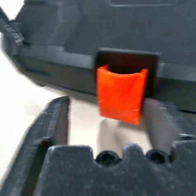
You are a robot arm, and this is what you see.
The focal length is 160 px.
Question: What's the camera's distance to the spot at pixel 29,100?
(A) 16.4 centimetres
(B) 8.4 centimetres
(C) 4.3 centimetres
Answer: A

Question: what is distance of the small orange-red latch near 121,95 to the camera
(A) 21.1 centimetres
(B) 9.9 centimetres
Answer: B

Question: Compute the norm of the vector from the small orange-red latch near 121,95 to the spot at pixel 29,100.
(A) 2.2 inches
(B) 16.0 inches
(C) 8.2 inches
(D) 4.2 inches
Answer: D

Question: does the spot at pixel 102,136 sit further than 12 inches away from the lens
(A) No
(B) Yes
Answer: A

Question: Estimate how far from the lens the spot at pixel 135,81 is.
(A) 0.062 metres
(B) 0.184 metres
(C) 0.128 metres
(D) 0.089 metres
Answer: D

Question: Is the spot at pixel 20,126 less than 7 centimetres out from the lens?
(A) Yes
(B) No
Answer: B

